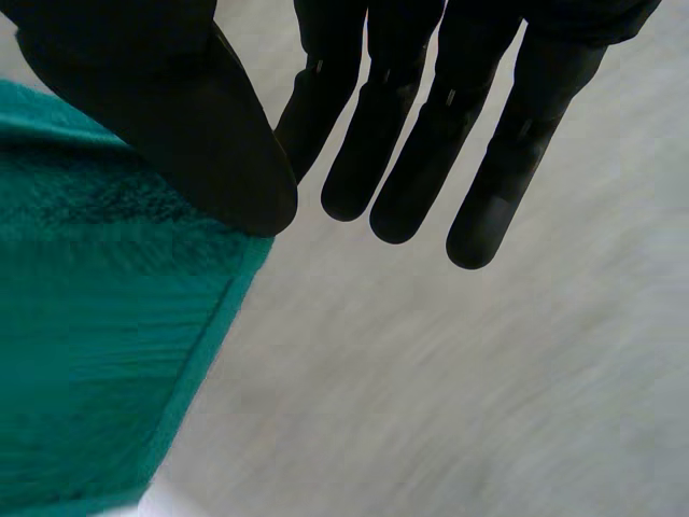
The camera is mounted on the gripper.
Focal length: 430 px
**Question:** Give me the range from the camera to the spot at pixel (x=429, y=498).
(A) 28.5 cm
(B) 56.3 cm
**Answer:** (B) 56.3 cm

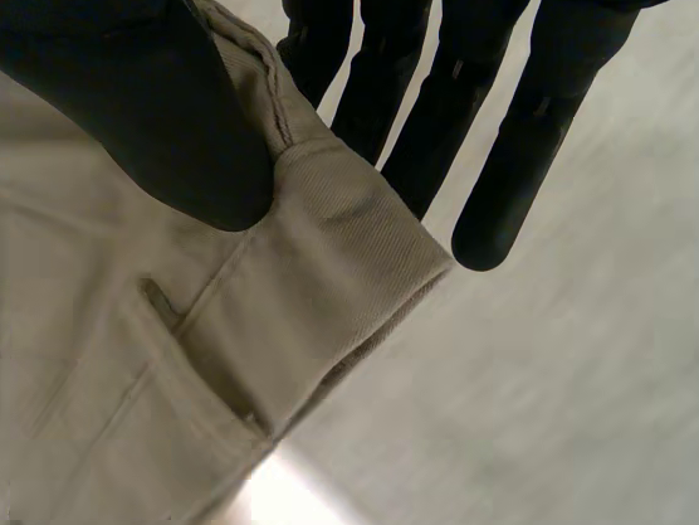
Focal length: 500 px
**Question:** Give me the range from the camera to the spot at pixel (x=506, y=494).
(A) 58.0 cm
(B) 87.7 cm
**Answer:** (A) 58.0 cm

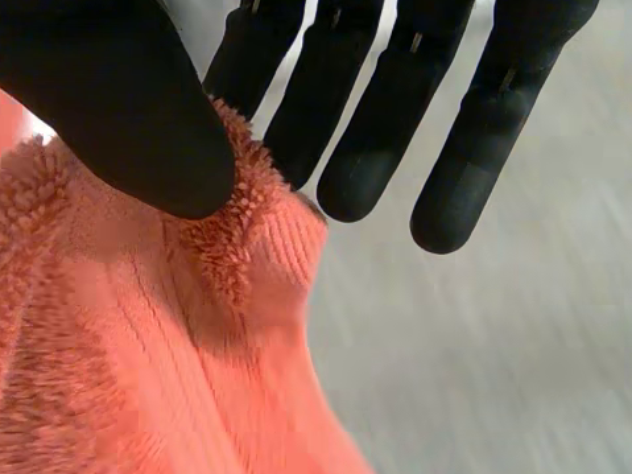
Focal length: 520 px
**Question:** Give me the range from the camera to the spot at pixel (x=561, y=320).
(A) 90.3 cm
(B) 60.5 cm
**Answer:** (B) 60.5 cm

